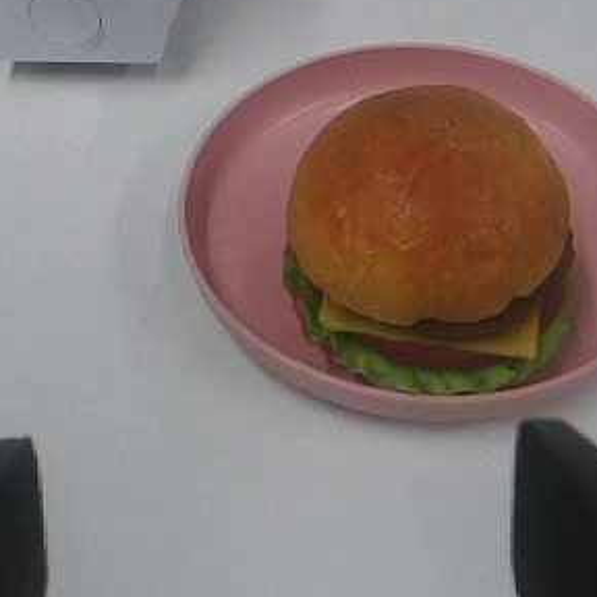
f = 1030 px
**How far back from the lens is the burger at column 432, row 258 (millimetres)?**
347

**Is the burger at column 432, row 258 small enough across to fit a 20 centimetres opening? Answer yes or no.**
Yes

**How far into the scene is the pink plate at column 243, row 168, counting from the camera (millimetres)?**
483

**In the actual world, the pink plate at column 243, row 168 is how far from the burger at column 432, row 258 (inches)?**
6.2

